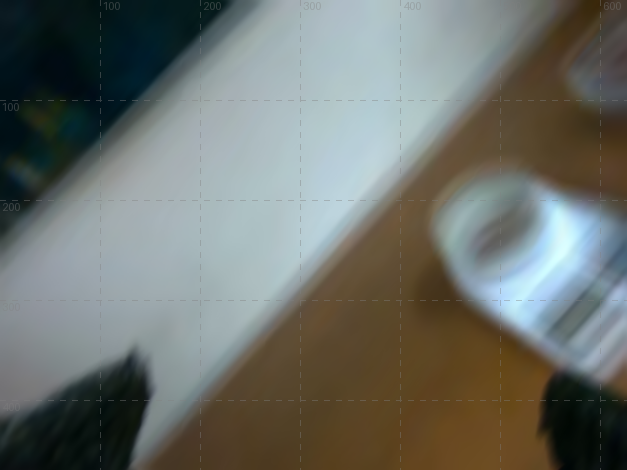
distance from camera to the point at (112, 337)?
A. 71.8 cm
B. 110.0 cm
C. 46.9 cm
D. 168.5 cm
A
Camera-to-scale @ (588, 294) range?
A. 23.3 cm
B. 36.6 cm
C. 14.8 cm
B
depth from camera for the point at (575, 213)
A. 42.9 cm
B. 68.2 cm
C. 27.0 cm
A
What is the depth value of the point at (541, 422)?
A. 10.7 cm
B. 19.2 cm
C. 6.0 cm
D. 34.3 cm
D
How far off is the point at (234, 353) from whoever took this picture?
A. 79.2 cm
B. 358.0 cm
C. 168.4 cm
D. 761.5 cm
A
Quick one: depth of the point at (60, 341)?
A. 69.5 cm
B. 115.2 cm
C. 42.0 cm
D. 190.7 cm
A
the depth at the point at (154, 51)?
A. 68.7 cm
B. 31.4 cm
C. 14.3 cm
A
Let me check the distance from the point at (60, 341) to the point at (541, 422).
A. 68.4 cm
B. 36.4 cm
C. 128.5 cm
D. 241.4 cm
A
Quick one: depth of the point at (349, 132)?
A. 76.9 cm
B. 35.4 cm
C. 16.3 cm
A
